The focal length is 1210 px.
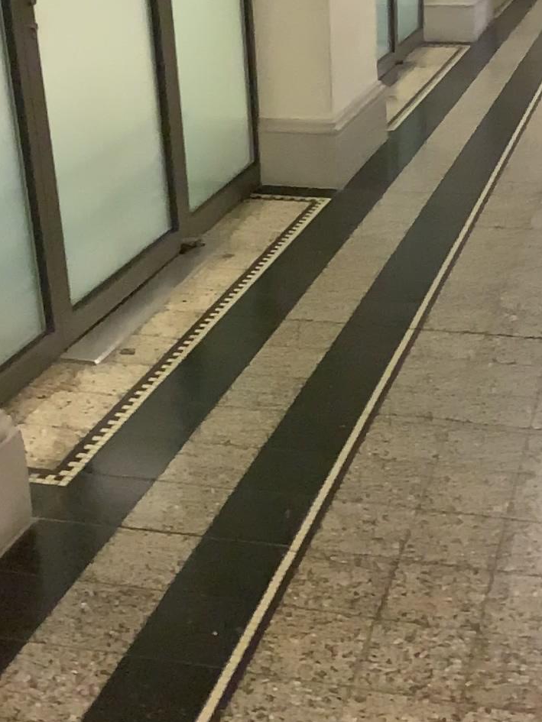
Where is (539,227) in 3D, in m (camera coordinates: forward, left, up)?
(4.46, -1.00, 0.50)

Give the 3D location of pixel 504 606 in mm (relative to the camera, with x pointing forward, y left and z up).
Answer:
(2418, -463, -484)

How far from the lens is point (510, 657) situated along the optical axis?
228 centimetres

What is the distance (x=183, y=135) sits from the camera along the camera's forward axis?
447 cm

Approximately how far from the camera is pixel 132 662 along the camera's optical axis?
2337 millimetres

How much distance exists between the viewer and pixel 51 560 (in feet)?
8.79

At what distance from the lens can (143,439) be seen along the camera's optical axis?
3.15 meters

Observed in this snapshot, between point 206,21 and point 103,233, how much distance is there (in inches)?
45.1

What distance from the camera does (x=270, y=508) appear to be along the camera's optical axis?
2.80m

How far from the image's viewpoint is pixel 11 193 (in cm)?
336

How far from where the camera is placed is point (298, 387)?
336cm

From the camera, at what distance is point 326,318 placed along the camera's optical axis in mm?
3802

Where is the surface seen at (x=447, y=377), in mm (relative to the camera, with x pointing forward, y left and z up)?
(3360, -490, -44)
